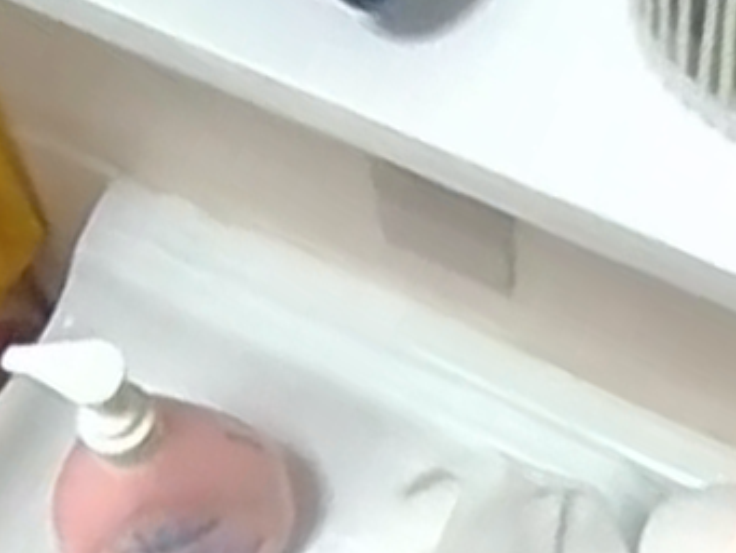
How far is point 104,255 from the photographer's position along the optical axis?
0.744 m

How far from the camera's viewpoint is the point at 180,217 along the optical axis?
73.4 centimetres

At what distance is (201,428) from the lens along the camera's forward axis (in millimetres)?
619

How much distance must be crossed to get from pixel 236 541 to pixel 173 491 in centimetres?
5.3

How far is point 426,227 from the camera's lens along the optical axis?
651mm

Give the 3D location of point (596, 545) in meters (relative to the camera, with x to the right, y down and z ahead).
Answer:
(0.088, 0.104, 0.668)

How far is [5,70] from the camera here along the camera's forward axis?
2.655 ft

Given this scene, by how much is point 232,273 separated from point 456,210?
135 mm

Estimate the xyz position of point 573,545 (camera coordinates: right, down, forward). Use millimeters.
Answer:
(79, 104, 669)

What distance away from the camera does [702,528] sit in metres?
0.578

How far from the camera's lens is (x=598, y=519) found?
665mm

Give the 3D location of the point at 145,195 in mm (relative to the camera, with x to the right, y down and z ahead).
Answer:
(-96, -35, 734)

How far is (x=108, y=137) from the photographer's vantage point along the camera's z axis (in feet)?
2.759

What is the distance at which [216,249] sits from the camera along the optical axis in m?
0.734
